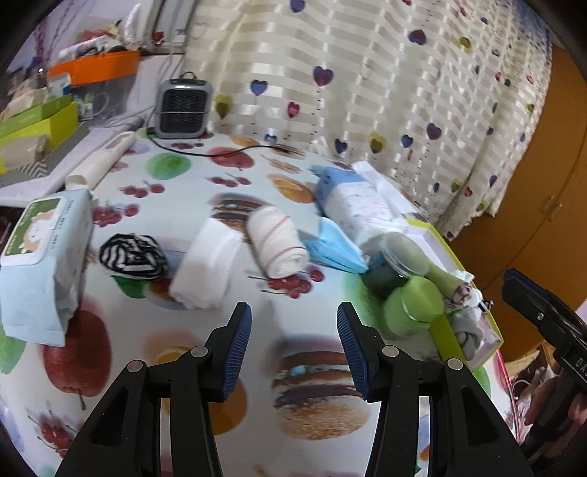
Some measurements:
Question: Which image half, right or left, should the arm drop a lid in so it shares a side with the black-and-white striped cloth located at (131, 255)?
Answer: Left.

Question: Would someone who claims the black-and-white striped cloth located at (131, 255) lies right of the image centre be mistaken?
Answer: Yes.

